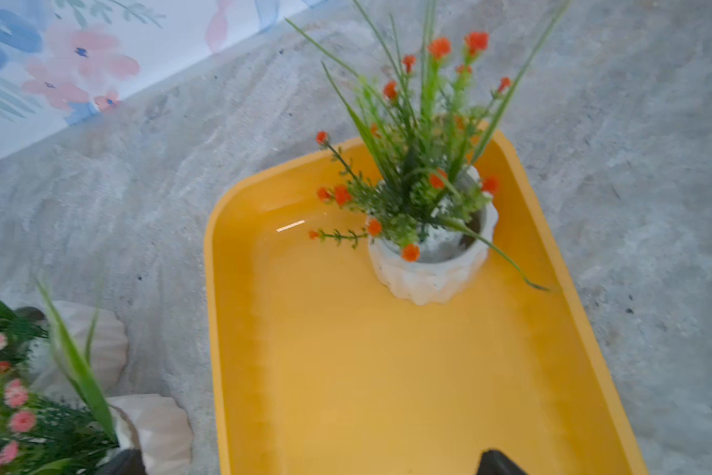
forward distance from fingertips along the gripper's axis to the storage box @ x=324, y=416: 15.4 cm
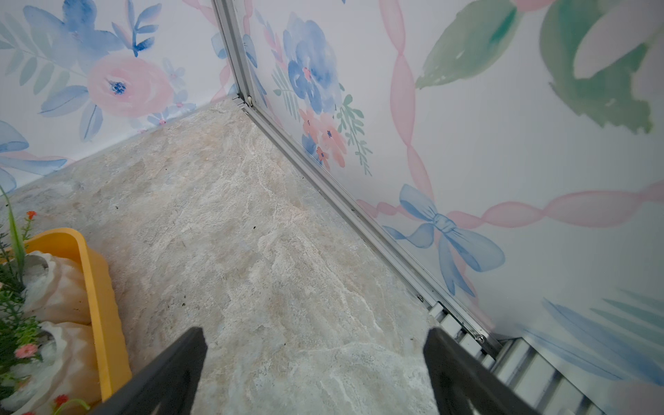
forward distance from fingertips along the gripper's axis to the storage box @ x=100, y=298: 15.7 cm
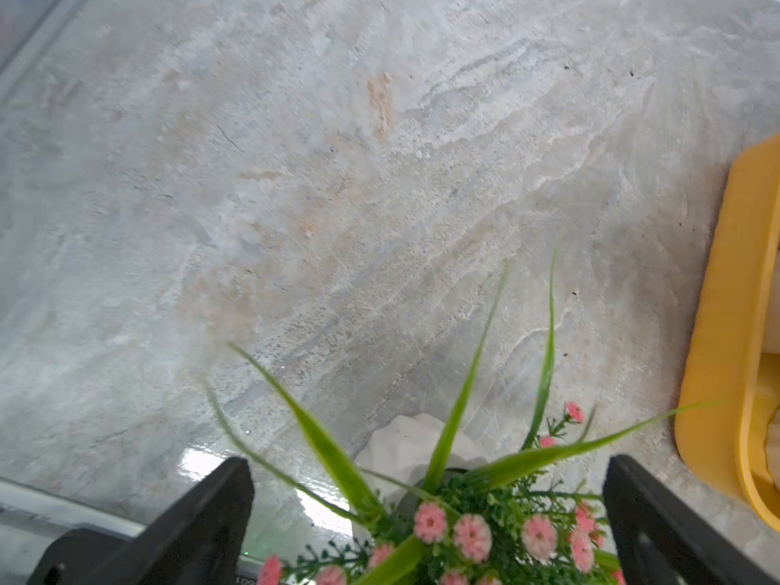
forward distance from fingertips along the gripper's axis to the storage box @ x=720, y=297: 21.2 cm
